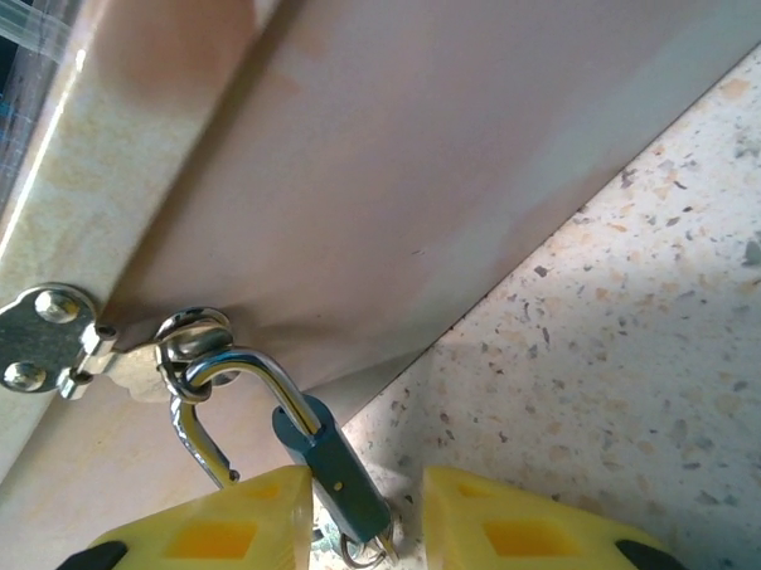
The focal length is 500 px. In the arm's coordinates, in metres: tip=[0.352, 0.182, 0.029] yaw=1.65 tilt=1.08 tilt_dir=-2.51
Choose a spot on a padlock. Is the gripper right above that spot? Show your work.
Padlock: at (333, 473)
Spot straight below the gripper: (367, 490)
Gap right in the image ≈ -0.004 m
Gap up in the image ≈ 0.003 m
Image right, in the arm's axes = (cos(yaw), sin(yaw)) = (cos(1.65), sin(1.65)) = (-0.079, 0.997)
Image up, in the arm's axes = (-sin(yaw), cos(yaw)) = (-0.997, -0.079)
Move = gap right * image right + gap up * image up = -0.004 * (-0.079, 0.997) + 0.003 * (-0.997, -0.079) = (-0.003, -0.004) m
Goal = tip + move = (0.352, 0.182) + (-0.003, -0.004) = (0.349, 0.178) m
Distance to move = sqrt((-0.003)^2 + (-0.004)^2) = 0.005 m
Lined up (within 0.02 m)? 0.005 < 0.02, so yes
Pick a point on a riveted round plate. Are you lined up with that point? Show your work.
Riveted round plate: at (37, 341)
Spot straight below the gripper: (367, 490)
Gap right in the image ≈ -0.008 m
Gap up in the image ≈ 0.019 m
Image right, in the arm's axes = (cos(yaw), sin(yaw)) = (cos(1.65), sin(1.65)) = (-0.079, 0.997)
Image up, in the arm's axes = (-sin(yaw), cos(yaw)) = (-0.997, -0.079)
Move = gap right * image right + gap up * image up = -0.008 * (-0.079, 0.997) + 0.019 * (-0.997, -0.079) = (-0.018, -0.009) m
Goal = tip + move = (0.352, 0.182) + (-0.018, -0.009) = (0.334, 0.173) m
Distance to move = sqrt((-0.018)^2 + (-0.009)^2) = 0.02012 m
Lined up (within 0.02 m)? 0.02012 >= 0.02, so no
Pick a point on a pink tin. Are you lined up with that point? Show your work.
Pink tin: at (459, 151)
Spot straight below the gripper: (367, 490)
Gap right in the image ≈ 0.037 m
Gap up in the image ≈ 0.049 m
Image right, in the arm's axes = (cos(yaw), sin(yaw)) = (cos(1.65), sin(1.65)) = (-0.079, 0.997)
Image up, in the arm's axes = (-sin(yaw), cos(yaw)) = (-0.997, -0.079)
Move = gap right * image right + gap up * image up = 0.037 * (-0.079, 0.997) + 0.049 * (-0.997, -0.079) = (-0.052, 0.033) m
Goal = tip + move = (0.352, 0.182) + (-0.052, 0.033) = (0.300, 0.215) m
Distance to move = sqrt((-0.052)^2 + 0.033^2) = 0.062 m
Lined up (within 0.02 m)? 0.062 >= 0.02, so no
